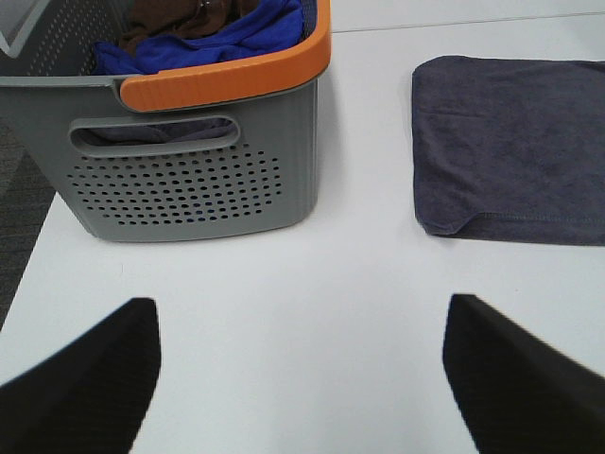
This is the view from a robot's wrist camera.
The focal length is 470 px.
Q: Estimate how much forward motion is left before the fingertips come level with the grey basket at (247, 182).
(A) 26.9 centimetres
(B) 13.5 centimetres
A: (A)
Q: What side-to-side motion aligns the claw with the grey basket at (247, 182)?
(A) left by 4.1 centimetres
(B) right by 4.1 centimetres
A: (A)
